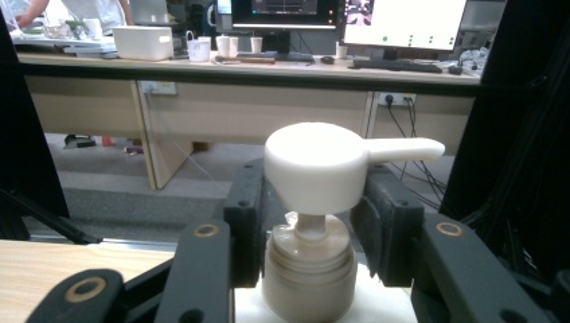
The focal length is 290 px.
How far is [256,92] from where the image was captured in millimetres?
1449

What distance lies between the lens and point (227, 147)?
2.265 meters

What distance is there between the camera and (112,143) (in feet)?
7.341

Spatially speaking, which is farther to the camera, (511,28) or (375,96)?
(375,96)

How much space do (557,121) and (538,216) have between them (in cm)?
35.8

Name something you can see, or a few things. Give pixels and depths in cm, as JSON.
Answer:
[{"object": "pump bottle", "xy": [315, 222], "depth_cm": 8.7}]

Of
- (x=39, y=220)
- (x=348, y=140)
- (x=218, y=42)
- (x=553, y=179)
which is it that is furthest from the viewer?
(x=218, y=42)

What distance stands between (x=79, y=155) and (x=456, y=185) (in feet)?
7.684

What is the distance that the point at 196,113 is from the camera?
151.2 centimetres

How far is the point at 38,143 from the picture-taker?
3.676 feet

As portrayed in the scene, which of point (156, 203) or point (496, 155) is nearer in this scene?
point (496, 155)

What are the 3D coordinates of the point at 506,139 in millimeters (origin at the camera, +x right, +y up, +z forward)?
(800, 79, 1046)

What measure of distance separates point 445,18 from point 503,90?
748 millimetres

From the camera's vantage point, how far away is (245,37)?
5.890 feet

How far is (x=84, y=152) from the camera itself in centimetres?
211.2

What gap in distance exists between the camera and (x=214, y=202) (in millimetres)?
1637

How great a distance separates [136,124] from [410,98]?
4.633ft

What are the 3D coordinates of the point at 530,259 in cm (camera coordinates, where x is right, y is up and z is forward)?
(92.9, -37.0, 109.7)
